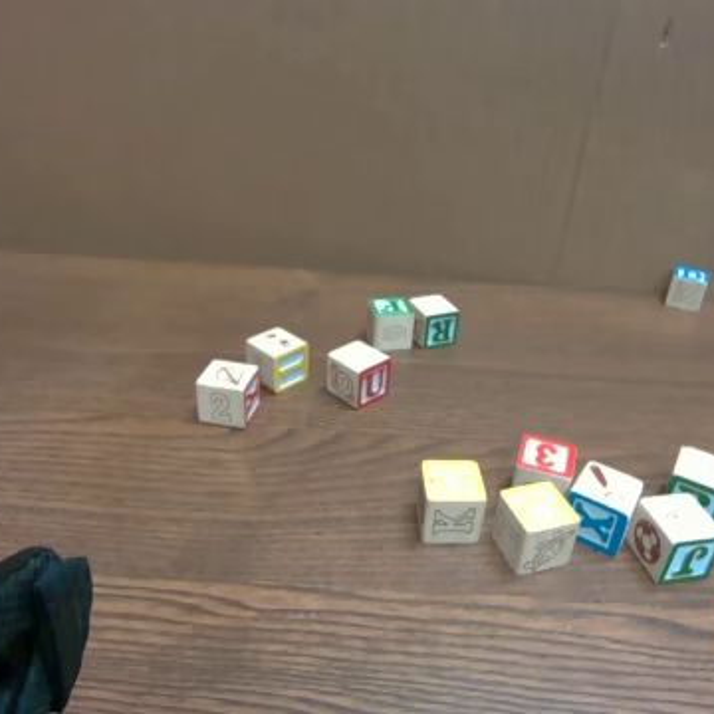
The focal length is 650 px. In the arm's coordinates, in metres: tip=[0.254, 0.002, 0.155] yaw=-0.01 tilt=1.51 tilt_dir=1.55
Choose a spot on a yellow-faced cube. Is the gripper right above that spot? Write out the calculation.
Yellow-faced cube: at (455, 496)
Where the gripper would land: below the picture
Offset right in the picture ≈ 0.045 m
Offset up in the picture ≈ 0.173 m
Picture right, in the arm's axes = (cos(yaw), sin(yaw)) = (cos(-0.01), sin(-0.01)) = (1.000, -0.010)
Picture up, in the arm's axes = (-sin(yaw), cos(yaw)) = (0.010, 1.000)
Move = offset right × picture right + offset up × picture up = 0.045 × (1.000, -0.010) + 0.173 × (0.010, 1.000) = (0.047, 0.173) m
Goal = tip + move = (0.254, 0.002) + (0.047, 0.173) = (0.301, 0.175) m
Length of the move = √(0.047² + 0.173²) = 0.179 m
Lined up (within 0.02 m)? 0.179 ≥ 0.02, so no
